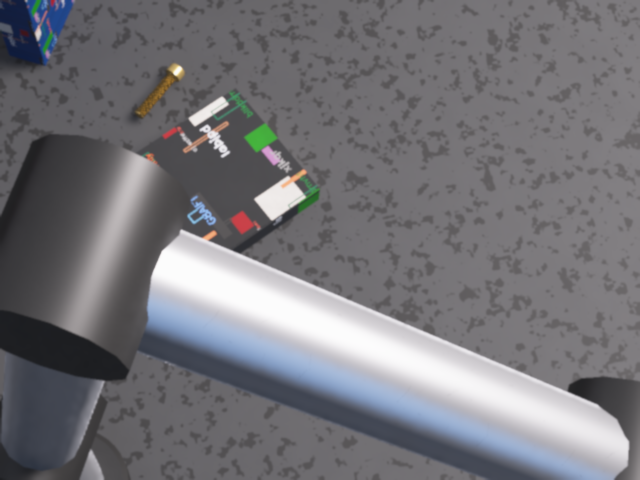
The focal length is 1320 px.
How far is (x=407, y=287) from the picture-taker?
1.141 meters

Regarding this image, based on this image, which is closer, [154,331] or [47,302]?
[47,302]

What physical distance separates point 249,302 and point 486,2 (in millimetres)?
784

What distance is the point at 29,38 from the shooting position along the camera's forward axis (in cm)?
116.7

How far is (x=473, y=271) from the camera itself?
3.769ft

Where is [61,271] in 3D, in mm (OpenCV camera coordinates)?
(-96, 12, 488)

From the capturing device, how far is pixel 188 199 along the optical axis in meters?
0.534

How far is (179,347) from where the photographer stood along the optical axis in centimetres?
52.8

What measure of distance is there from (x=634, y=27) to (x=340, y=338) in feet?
2.591

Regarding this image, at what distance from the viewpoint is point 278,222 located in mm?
1146

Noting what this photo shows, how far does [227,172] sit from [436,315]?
22.0cm

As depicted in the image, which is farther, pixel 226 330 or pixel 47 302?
pixel 226 330

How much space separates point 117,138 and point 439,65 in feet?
0.999

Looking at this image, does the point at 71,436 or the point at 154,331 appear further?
the point at 71,436

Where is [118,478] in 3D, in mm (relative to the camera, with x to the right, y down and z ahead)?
(-158, 187, 1032)

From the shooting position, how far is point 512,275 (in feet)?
3.769

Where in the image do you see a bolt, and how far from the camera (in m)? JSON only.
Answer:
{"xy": [160, 89], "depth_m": 1.190}

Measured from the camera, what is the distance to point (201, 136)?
3.812 feet
